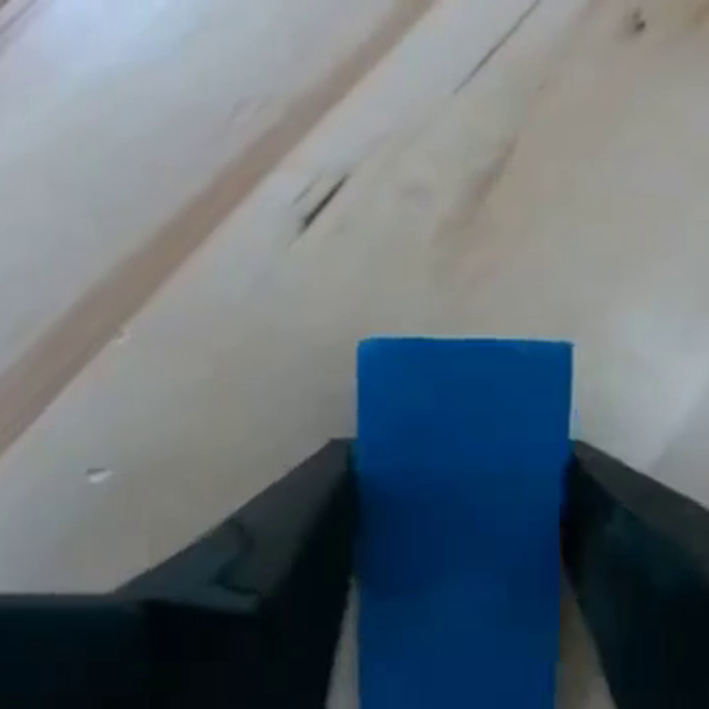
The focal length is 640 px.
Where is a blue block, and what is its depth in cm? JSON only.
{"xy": [465, 400], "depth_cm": 8.9}
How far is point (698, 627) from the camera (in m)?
0.065
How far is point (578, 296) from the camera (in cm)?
11.1
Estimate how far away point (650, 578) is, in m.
0.074
